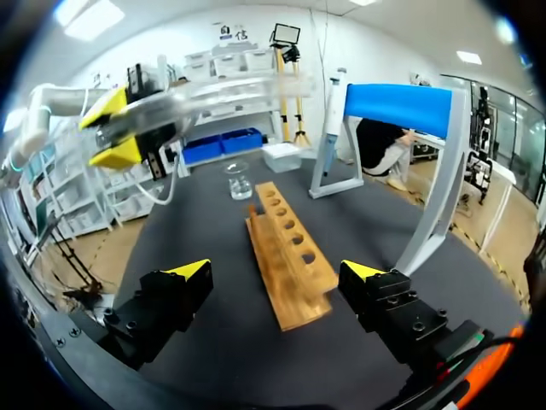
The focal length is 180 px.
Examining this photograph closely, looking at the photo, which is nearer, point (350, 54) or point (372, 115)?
point (372, 115)

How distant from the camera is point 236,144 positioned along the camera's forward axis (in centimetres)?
173.9

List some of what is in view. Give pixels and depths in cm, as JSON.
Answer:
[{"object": "black table", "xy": [206, 248], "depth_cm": 32.6}, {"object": "slotted wooden rack", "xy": [290, 251], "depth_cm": 19.1}, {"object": "blue-topped stand", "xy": [401, 97], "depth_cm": 18.3}]

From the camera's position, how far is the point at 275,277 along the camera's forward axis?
0.240 m

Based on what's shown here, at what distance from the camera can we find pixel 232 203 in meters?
0.465

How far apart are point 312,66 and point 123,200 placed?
3.243 m

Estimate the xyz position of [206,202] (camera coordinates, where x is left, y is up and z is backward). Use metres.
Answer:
(0.202, -0.008, -0.490)

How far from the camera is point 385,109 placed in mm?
218

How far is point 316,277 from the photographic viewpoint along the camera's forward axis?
15.7 centimetres

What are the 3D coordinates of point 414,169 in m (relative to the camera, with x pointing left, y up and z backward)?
(-2.208, 0.475, -2.240)

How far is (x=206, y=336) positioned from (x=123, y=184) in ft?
7.381

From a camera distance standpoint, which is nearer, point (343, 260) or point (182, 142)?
point (343, 260)

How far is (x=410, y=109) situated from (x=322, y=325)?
1.011ft

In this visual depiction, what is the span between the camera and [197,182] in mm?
627

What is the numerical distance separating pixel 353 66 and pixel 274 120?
1709mm

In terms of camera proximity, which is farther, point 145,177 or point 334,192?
point 145,177

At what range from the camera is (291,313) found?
0.189 meters

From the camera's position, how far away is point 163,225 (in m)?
0.408
